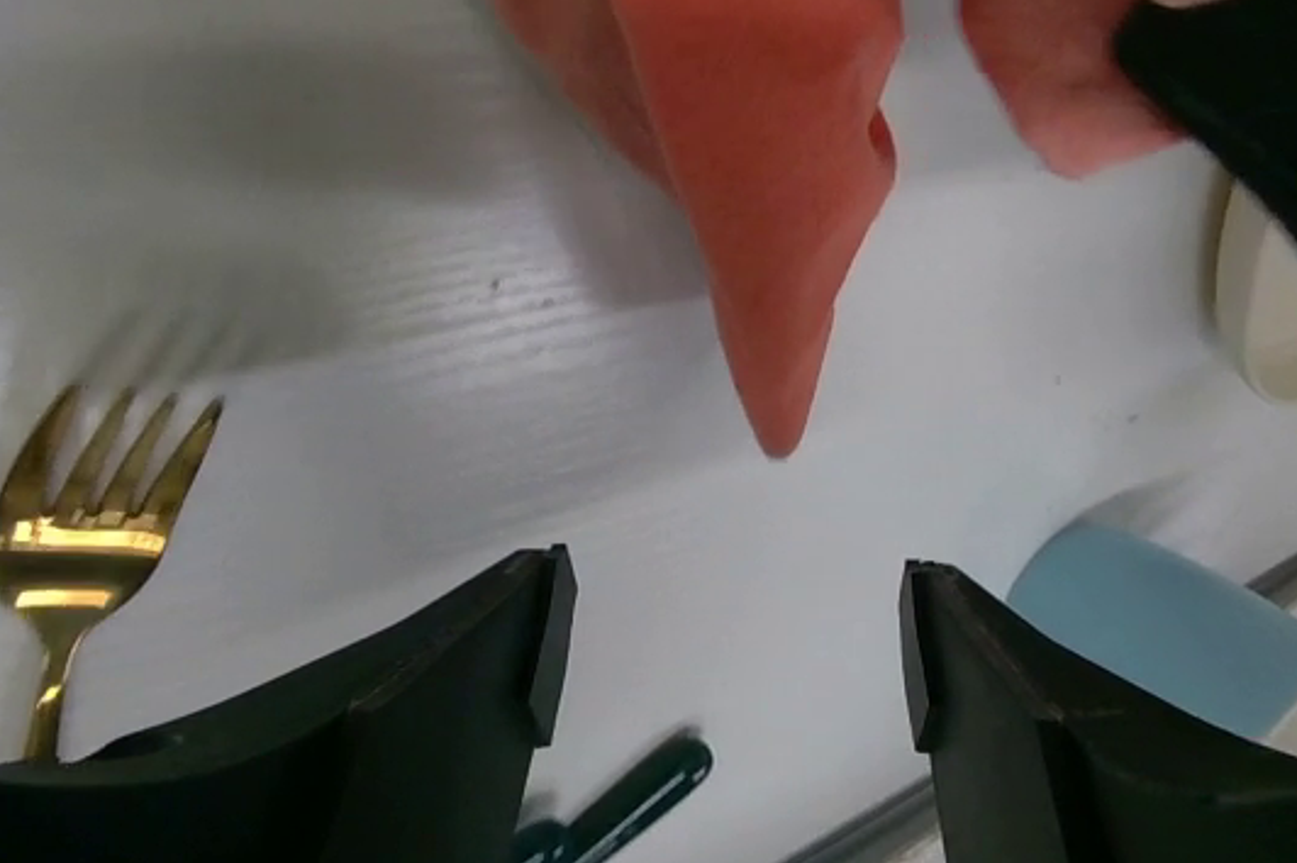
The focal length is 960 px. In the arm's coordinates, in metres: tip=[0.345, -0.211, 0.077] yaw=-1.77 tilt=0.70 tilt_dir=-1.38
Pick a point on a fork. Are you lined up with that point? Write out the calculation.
Fork: at (71, 554)
Going straight down, the gripper lands at: (552, 412)
Gap right in the image: about -0.082 m
Gap up in the image: about 0.005 m, ignoring height (the point only appears below the landing spot because of the viewpoint)
Image right, in the arm's axes = (cos(yaw), sin(yaw)) = (cos(-1.77), sin(-1.77)) = (-0.198, -0.980)
Image up, in the arm's axes = (-sin(yaw), cos(yaw)) = (0.980, -0.198)
Move = gap right * image right + gap up * image up = -0.082 * (-0.198, -0.980) + 0.005 * (0.980, -0.198) = (0.021, 0.079) m
Goal = tip + move = (0.345, -0.211) + (0.021, 0.079) = (0.366, -0.132) m
Distance to move = sqrt(0.021^2 + 0.079^2) = 0.082 m
Lined up (within 0.02 m)? 0.082 >= 0.02, so no
